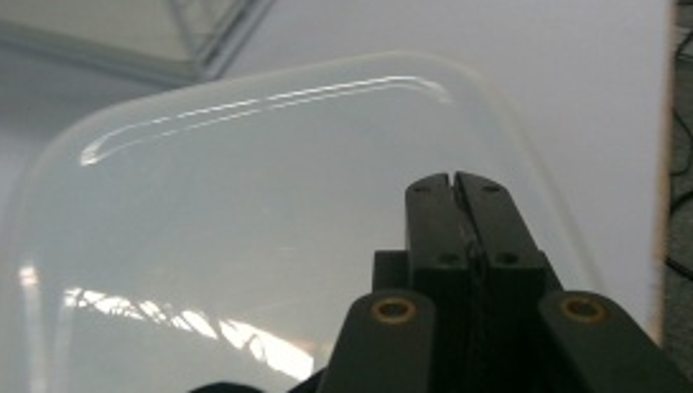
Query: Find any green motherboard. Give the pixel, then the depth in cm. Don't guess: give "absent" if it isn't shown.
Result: absent
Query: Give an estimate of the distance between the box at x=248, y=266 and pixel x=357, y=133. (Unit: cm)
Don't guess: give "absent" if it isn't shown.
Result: 7 centimetres.
